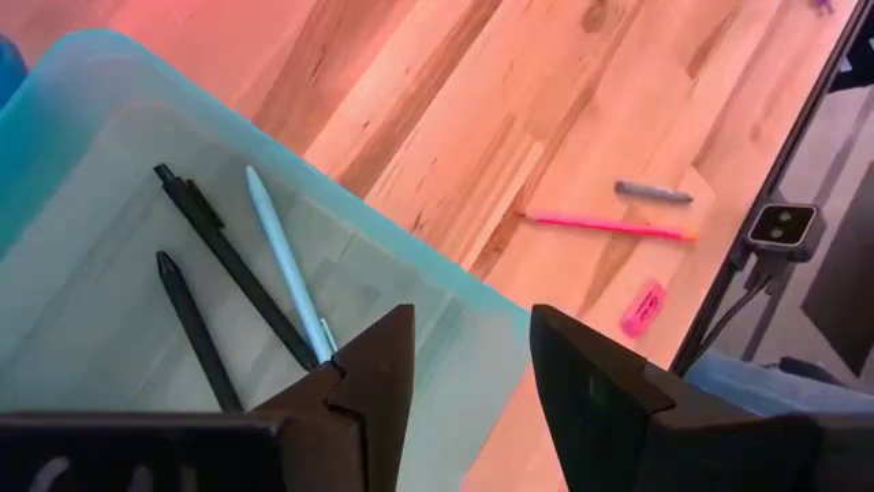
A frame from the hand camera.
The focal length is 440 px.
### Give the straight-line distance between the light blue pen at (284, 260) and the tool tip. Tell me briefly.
17.6 cm in a straight line.

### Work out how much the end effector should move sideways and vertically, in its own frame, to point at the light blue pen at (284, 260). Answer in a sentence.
Move the gripper 10.0 cm left and 3.7 cm down.

